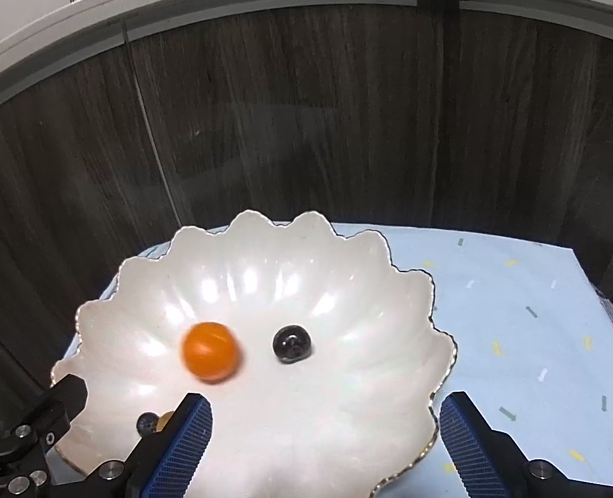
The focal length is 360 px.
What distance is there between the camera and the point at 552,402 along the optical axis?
21.1 centimetres

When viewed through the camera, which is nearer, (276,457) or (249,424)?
(276,457)

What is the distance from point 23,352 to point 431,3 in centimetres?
87.4

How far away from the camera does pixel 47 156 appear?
0.354 metres

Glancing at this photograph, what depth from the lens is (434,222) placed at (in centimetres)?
67.1

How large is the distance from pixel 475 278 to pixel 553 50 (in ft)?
0.981

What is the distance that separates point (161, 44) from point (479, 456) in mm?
463

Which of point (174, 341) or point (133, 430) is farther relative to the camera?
point (174, 341)

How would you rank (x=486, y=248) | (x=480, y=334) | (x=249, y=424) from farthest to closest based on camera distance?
(x=486, y=248)
(x=480, y=334)
(x=249, y=424)

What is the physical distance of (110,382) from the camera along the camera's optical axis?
9.47 inches

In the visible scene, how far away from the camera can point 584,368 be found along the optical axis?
8.86 inches

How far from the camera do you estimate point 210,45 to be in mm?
374

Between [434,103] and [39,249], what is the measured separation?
0.645m

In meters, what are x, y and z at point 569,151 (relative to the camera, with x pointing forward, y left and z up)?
(0.333, -0.311, 0.131)

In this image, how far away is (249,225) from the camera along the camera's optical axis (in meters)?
0.331

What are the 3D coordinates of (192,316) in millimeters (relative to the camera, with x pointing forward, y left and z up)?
(313, 106, -60)

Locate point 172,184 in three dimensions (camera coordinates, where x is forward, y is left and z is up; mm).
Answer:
(451, 179, 91)

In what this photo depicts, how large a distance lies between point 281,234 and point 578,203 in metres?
0.356

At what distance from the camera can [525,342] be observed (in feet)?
0.855

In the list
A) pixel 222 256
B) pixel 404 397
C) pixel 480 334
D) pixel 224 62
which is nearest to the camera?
pixel 404 397

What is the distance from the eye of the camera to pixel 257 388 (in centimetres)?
25.5

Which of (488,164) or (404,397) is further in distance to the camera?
(488,164)

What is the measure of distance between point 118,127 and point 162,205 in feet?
0.415
